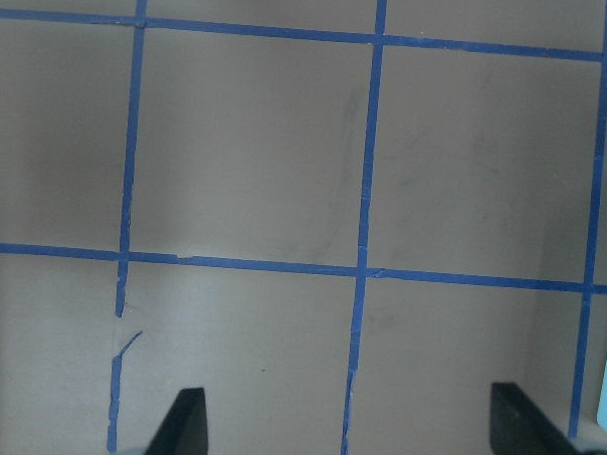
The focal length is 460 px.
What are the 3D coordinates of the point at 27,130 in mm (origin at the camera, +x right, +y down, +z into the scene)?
(-282, -100, 479)

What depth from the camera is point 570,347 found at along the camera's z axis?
1.594 ft

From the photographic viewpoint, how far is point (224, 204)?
481mm

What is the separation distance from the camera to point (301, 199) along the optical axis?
48.0 centimetres

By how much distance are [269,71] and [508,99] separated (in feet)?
0.810

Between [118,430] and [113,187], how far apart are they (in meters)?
0.255

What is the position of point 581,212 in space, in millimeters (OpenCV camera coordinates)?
(291, -16, 478)

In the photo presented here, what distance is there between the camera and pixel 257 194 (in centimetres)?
48.0

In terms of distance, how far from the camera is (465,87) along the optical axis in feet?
1.553

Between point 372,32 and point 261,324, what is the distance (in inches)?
12.69

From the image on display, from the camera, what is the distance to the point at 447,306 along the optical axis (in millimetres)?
485

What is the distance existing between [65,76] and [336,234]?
0.319 meters

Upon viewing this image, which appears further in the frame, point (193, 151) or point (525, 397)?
point (193, 151)

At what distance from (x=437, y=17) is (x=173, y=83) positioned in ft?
0.914

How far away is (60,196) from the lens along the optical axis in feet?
1.581

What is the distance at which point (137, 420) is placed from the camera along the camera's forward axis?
1.616 ft

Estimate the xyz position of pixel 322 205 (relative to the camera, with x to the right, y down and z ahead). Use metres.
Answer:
(0.019, -0.023, 0.481)

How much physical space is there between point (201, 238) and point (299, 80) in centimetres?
19.1

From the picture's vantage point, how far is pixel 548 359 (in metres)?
0.487

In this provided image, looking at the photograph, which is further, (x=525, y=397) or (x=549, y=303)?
(x=549, y=303)

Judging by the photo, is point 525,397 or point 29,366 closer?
point 525,397
